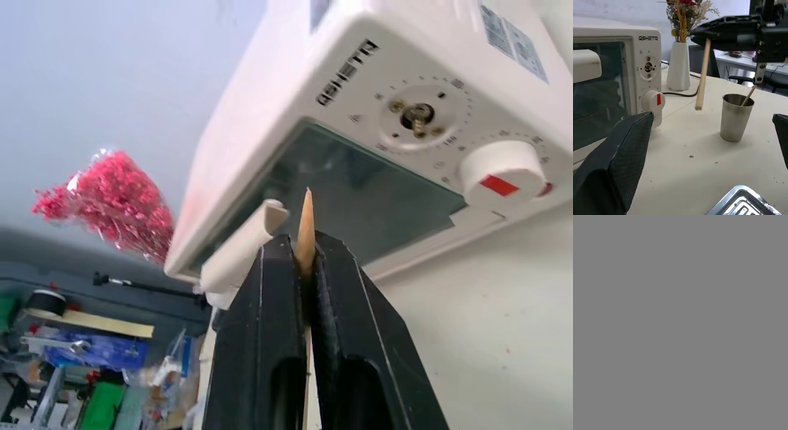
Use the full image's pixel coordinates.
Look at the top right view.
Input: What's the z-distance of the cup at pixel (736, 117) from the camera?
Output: 0.336 m
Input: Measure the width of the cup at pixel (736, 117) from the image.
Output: 0.053 m
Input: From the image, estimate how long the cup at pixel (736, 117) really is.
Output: 0.100 m
